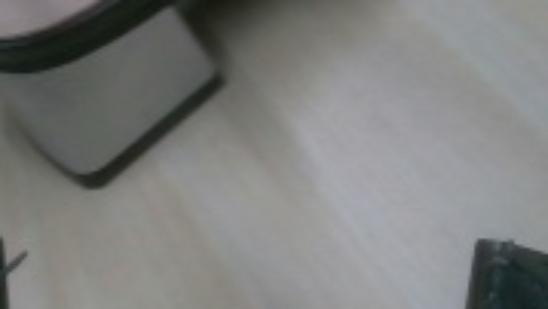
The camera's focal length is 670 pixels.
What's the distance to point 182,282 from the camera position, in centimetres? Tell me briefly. From the viewpoint of this photo, point 182,282 is 16.0 centimetres away.
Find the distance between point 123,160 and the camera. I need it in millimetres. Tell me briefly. Point 123,160 sits 179 millimetres from the camera.
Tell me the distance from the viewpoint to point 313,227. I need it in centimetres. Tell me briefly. Point 313,227 sits 16.4 centimetres from the camera.
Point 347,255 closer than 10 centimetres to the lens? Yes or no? no
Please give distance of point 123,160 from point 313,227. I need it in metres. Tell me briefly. The vector from point 123,160 to point 313,227 has a length of 0.055 metres.
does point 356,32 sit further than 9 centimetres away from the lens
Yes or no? yes
